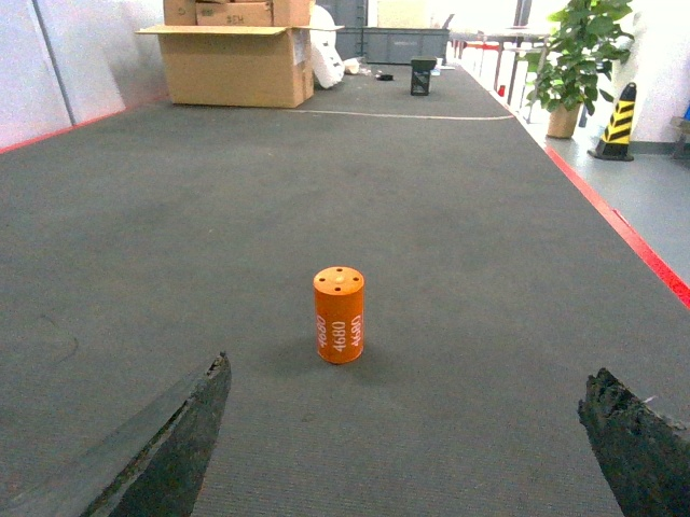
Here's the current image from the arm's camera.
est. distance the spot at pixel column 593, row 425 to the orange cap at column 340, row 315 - 11 inches
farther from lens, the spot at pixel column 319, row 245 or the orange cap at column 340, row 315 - the spot at pixel column 319, row 245
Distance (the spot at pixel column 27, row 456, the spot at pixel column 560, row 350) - 18 inches
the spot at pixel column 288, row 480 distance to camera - 12 inches
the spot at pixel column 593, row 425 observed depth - 4 inches
